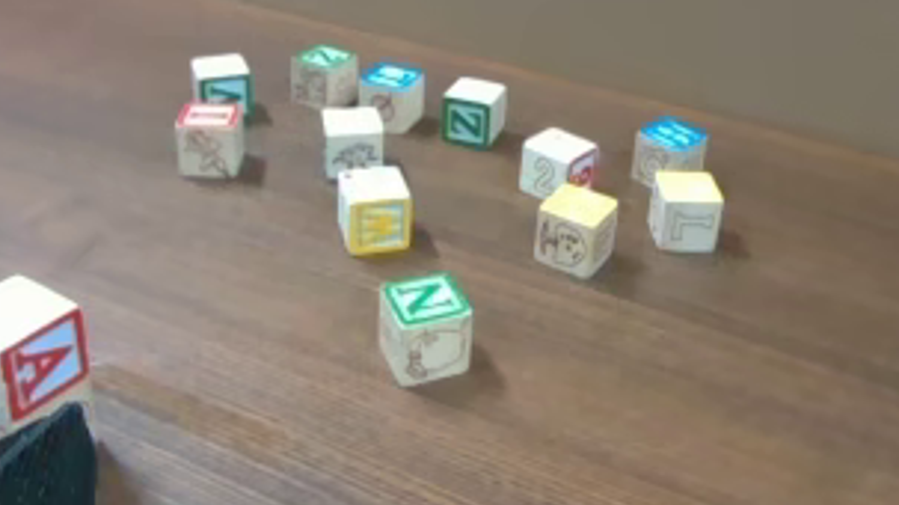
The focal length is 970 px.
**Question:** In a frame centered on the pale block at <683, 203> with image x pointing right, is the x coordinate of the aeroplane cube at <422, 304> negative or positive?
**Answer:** negative

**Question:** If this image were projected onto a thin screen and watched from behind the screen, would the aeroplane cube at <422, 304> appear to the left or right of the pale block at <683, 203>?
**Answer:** right

